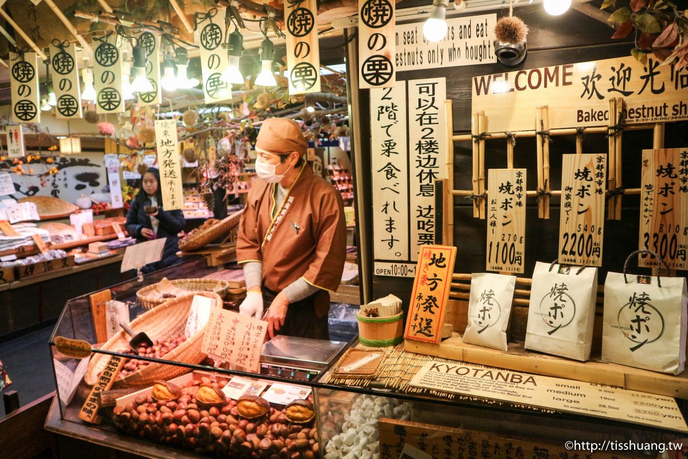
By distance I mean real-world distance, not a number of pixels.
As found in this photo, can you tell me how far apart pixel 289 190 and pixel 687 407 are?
232cm

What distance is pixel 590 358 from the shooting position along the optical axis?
206cm

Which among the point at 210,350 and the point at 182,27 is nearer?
the point at 210,350

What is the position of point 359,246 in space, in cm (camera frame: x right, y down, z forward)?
(10, 11, 297)

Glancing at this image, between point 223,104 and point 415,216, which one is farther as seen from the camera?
point 223,104

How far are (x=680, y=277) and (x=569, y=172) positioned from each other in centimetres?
61

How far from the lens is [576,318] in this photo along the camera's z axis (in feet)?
6.63

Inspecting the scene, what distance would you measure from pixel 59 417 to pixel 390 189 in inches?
85.8

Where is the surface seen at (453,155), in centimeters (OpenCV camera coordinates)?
(58, -39, 252)

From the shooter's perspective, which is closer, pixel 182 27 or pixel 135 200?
pixel 182 27

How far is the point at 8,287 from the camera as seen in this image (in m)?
6.05

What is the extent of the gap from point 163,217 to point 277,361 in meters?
4.47

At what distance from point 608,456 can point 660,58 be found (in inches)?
60.8

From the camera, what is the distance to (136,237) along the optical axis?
21.2ft

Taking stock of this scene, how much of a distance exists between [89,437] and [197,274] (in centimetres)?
270

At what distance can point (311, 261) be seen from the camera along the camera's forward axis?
3.16 meters

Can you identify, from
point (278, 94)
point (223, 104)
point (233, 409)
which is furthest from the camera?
point (223, 104)

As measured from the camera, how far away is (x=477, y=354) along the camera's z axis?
2.19m

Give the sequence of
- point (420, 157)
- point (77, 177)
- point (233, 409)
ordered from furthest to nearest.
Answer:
point (77, 177), point (420, 157), point (233, 409)

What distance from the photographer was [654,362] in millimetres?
1879

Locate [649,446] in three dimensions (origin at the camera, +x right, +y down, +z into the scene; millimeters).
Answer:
(997, 708, 1552)

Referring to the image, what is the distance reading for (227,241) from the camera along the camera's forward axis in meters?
6.00

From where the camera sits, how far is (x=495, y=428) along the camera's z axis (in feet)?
5.49
